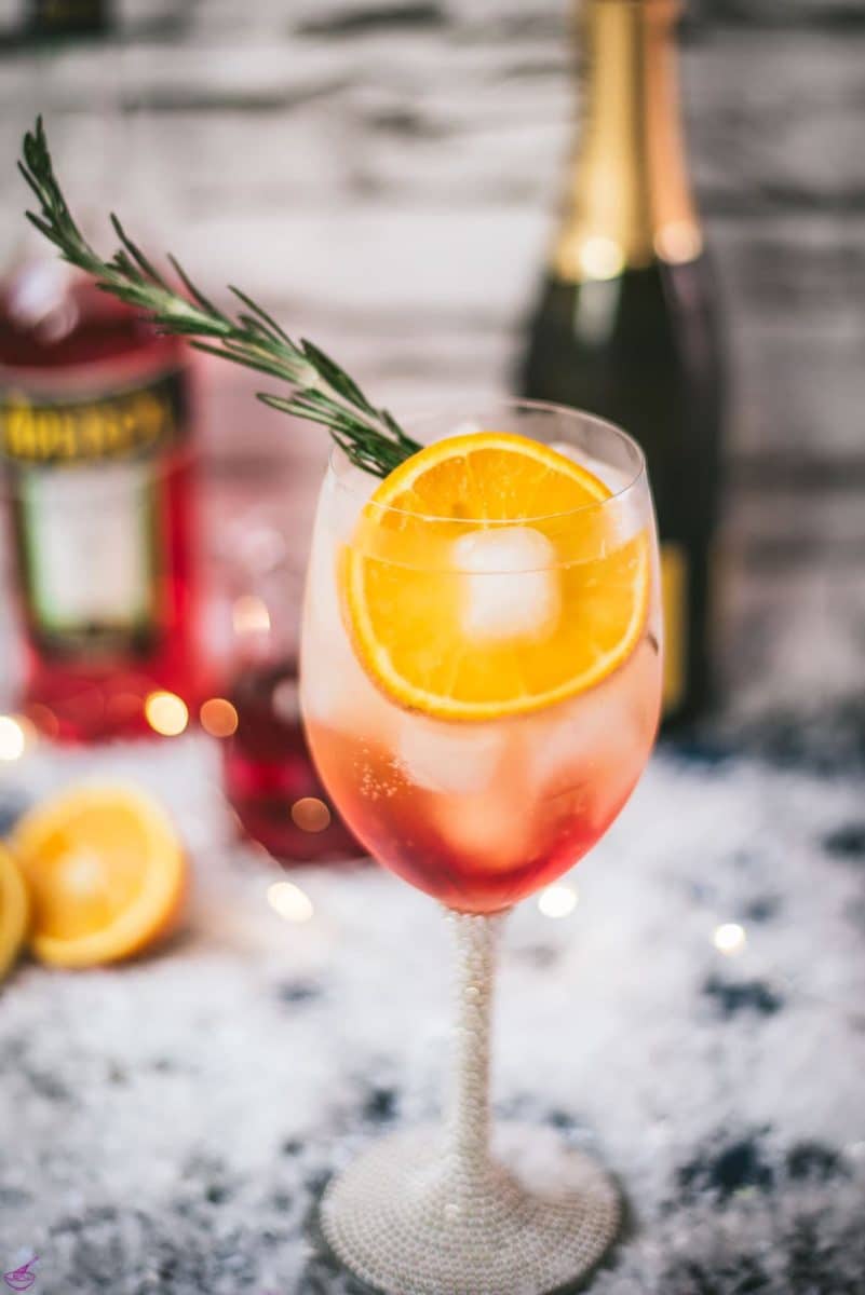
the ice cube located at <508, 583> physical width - 1.0 inches
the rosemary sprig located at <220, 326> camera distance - 22.5 inches
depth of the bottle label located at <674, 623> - 32.7 inches
